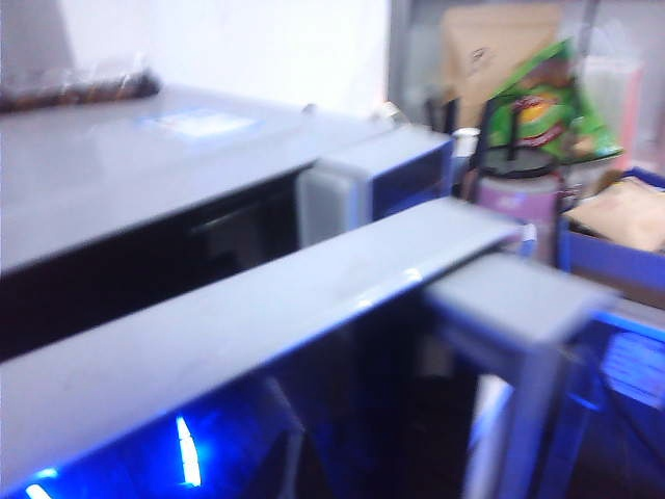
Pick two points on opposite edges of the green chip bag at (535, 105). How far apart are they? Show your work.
True size ≈ 18.3 cm
Endpoints: (518, 69), (564, 164)
Size in pixels = √((564 − 518)² + (164 − 69)²) = 106 px
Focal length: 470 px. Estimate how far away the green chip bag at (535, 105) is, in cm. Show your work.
Distance from the camera = focal length × true size ÷ size in pixels = 470 × 18.3 ÷ 106 = 81.1 cm
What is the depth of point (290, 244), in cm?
21.6
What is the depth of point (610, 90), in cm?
77.2
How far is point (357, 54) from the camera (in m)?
0.844
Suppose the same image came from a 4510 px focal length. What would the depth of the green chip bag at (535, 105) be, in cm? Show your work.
Distance from the camera = focal length × true size ÷ size in pixels = 4510 × 18.3 ÷ 106 = 778.6 cm
